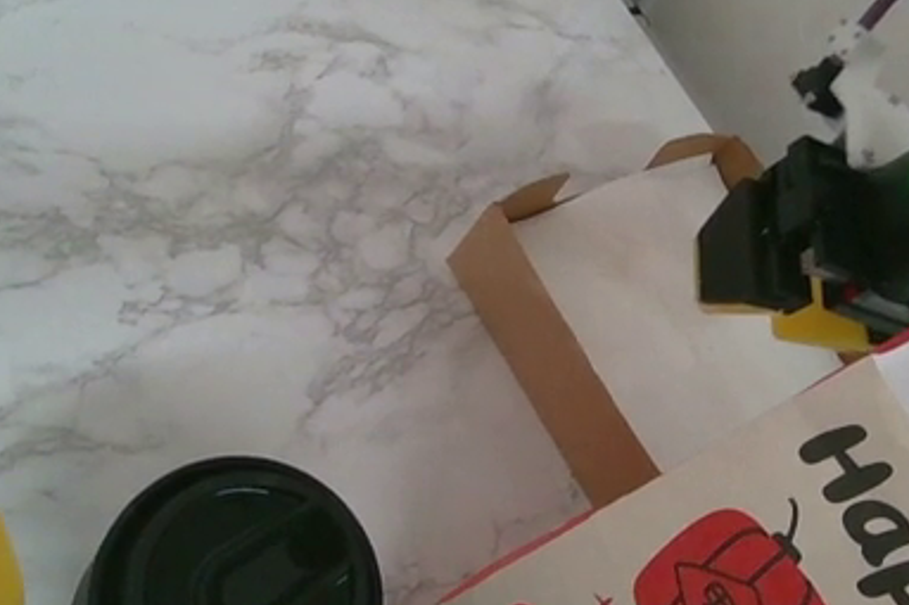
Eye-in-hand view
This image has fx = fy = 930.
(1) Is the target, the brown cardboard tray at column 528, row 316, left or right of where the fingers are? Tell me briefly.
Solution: right
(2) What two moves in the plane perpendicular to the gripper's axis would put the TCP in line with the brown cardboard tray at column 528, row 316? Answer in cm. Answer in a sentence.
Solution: Move the gripper 1.9 cm to the right and 17.0 cm down.
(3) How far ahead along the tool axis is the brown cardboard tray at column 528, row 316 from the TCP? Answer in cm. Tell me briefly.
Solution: About 31.9 cm, forward only.
